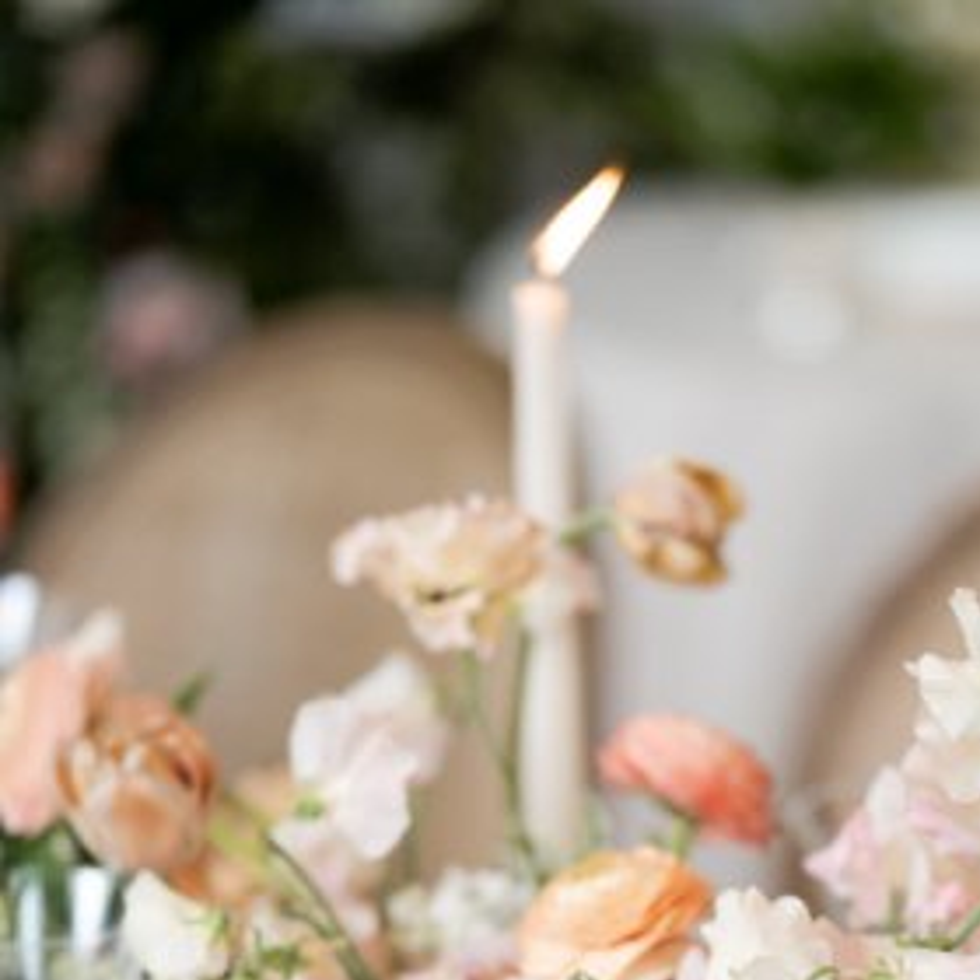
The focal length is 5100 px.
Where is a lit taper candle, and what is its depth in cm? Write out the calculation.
Pixel: (554, 505)
Opposite edges: (547, 855), (603, 169)
Size in pixels = sqrt((603 - 547)^2 + (855 - 169)^2) = 688 px
True size ≈ 26.3 cm
Depth = focal length * true size / size in pixels = 5100 * 26.3 / 688 = 195.0 cm
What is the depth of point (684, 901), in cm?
173.1
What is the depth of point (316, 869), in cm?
186.4
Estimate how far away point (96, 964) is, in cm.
184.9
